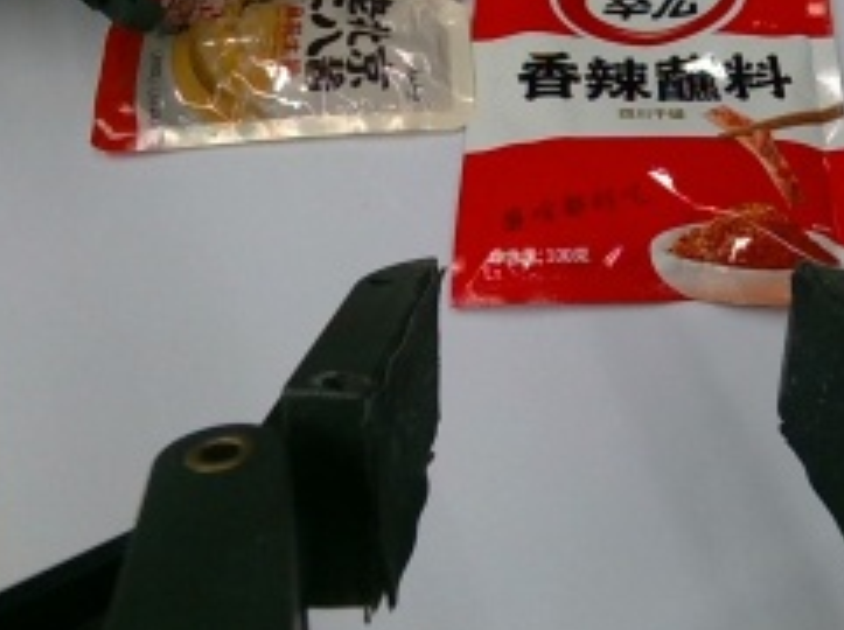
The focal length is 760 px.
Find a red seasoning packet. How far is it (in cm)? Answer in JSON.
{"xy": [660, 180], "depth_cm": 28.8}
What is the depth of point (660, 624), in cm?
24.1
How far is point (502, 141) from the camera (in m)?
0.31
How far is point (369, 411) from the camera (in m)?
0.07
